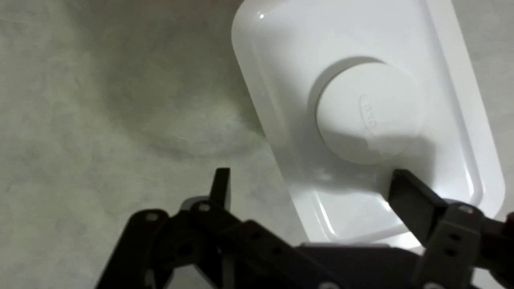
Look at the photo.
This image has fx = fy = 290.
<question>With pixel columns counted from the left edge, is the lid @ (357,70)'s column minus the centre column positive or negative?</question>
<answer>positive</answer>
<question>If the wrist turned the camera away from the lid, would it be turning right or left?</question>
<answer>left</answer>
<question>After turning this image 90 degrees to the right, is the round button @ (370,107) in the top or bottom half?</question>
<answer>bottom</answer>
